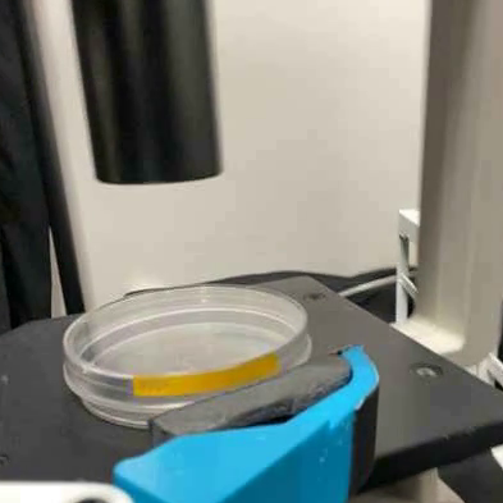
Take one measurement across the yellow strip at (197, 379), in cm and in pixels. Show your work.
Actual span ≈ 5.0 cm
Opposite edges: (132, 390), (280, 366)
Span in pixels = √((280 - 132)² + (390 - 366)²) = 150 px
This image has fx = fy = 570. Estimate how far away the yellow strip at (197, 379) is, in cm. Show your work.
Distance = focal length × actual span / span in pixels = 570 × 5.0 / 150 = 19.0 cm
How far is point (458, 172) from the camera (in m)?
0.252
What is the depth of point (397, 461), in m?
0.179
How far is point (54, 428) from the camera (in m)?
0.193
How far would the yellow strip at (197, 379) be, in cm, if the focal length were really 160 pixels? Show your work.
Distance = focal length × actual span / span in pixels = 160 × 5.0 / 150 = 5.3 cm
